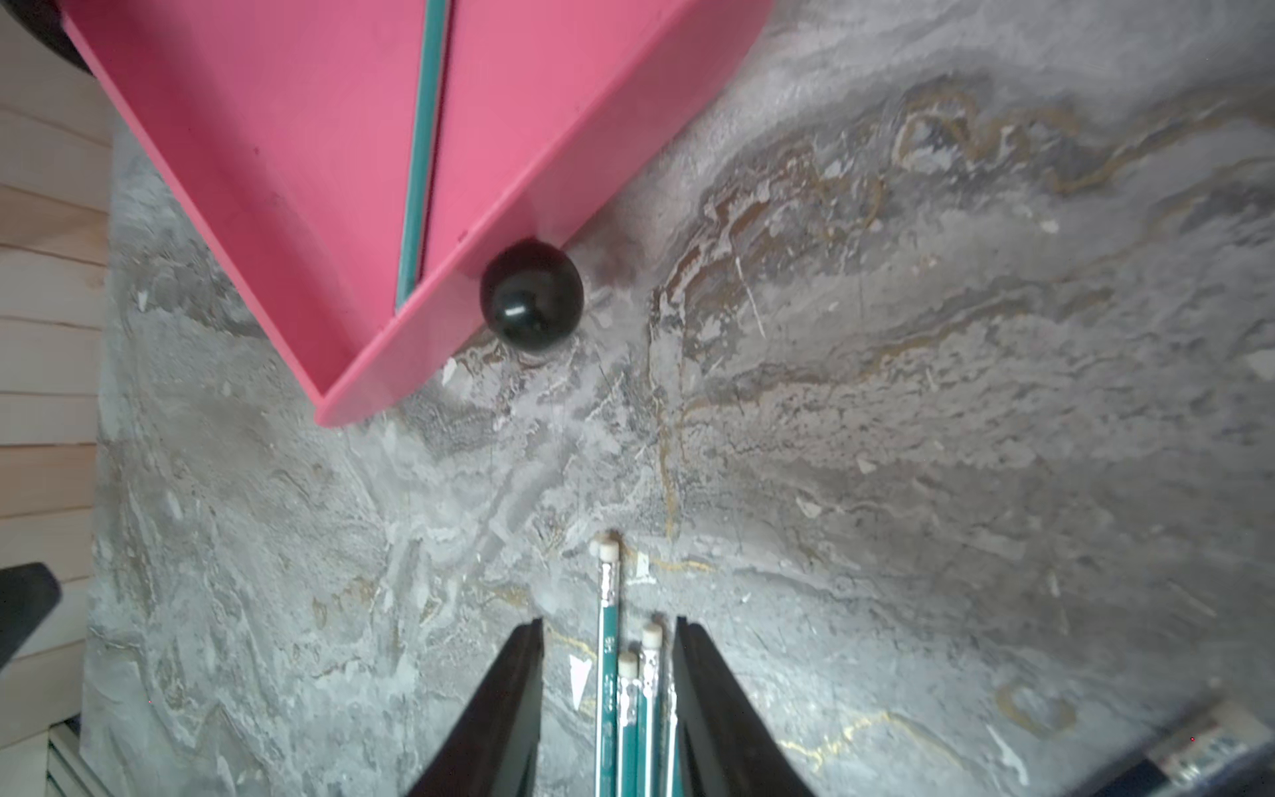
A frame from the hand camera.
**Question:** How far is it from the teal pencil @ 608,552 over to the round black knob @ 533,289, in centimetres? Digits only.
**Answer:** 9.2

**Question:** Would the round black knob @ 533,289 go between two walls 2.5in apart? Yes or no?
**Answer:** Yes

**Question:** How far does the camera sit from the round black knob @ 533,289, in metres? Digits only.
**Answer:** 0.122

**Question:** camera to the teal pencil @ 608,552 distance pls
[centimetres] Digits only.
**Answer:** 16.2

